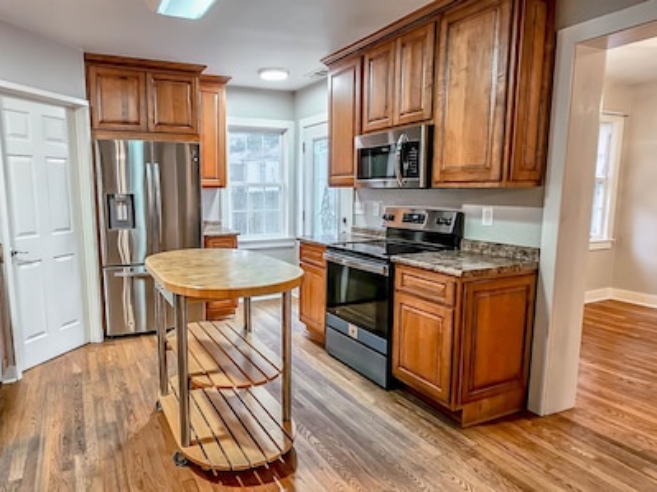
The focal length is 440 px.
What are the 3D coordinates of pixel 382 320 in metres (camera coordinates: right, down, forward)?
(0.33, 0.48, 2.94)

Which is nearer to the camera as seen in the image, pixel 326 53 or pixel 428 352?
pixel 428 352

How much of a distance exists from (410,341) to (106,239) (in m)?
2.55

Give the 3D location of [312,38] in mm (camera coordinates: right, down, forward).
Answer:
(-138, -1521, 3274)

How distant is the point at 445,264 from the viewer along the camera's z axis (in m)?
2.57

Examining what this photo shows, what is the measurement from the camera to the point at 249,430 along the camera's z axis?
2283 mm

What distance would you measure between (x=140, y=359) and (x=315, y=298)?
1.47m

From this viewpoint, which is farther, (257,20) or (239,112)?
(239,112)

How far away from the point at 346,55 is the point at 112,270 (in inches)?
103

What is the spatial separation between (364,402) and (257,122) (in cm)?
329

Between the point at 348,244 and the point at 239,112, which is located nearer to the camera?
the point at 348,244

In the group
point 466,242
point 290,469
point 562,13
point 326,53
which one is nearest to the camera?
point 290,469

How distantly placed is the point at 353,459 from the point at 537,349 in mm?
1250

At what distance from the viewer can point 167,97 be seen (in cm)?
374

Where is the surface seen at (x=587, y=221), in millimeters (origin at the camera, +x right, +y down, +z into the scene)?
(1397, -136, 2679)

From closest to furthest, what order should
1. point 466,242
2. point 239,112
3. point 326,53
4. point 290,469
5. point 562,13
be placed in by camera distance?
point 290,469 < point 562,13 < point 466,242 < point 326,53 < point 239,112

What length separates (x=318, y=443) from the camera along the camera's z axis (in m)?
2.35

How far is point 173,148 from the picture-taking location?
3.73 m

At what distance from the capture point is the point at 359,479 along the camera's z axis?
2087 mm

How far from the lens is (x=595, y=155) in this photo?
263 centimetres

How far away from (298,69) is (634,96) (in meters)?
3.63

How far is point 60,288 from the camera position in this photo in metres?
3.26

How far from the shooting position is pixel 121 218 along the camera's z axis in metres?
3.55
